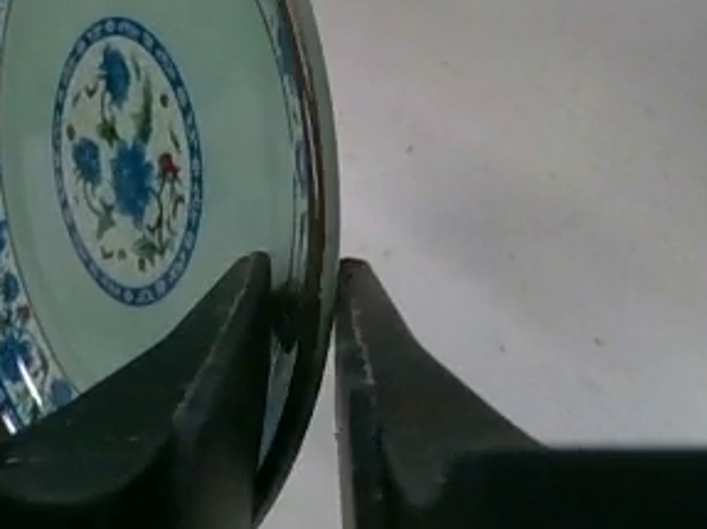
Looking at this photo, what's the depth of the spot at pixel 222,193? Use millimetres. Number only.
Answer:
165
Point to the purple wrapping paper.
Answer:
not found
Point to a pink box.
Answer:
not in the image
